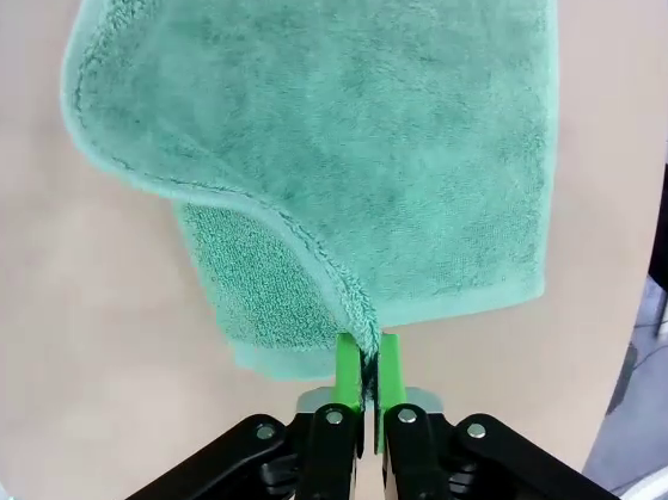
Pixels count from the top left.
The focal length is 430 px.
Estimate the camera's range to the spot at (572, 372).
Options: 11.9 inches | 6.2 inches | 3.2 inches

11.9 inches

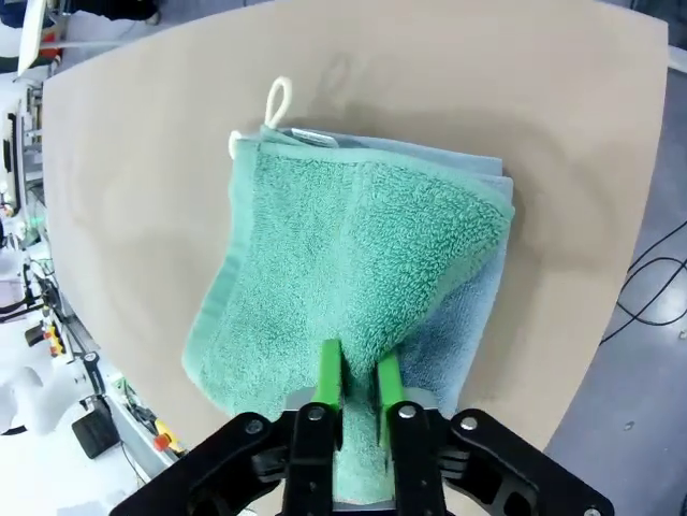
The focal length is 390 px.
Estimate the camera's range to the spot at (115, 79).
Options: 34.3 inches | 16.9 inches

16.9 inches

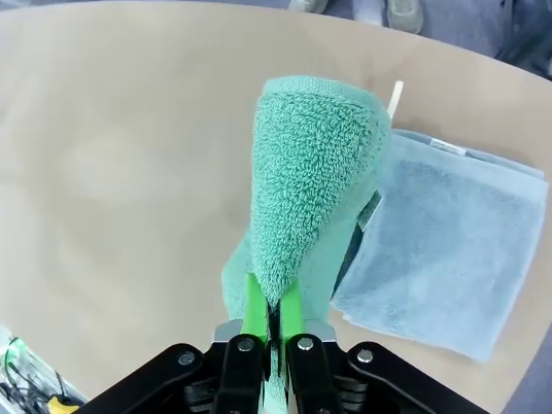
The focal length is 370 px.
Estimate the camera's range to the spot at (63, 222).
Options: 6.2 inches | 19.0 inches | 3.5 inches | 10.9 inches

19.0 inches

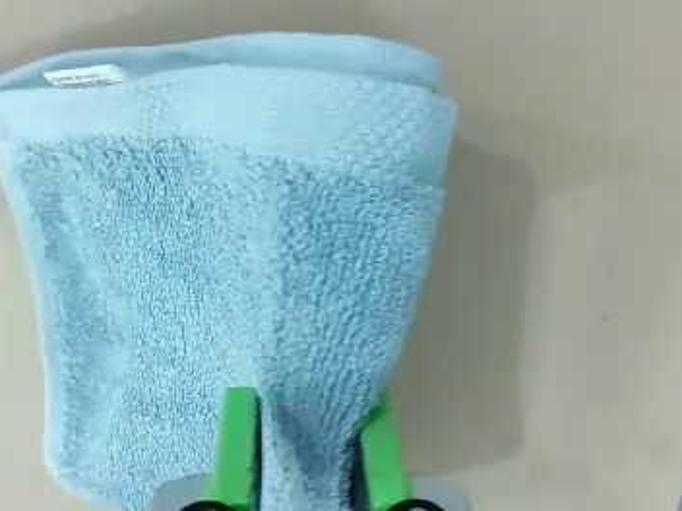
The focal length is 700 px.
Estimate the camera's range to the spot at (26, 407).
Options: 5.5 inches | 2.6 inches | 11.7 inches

11.7 inches

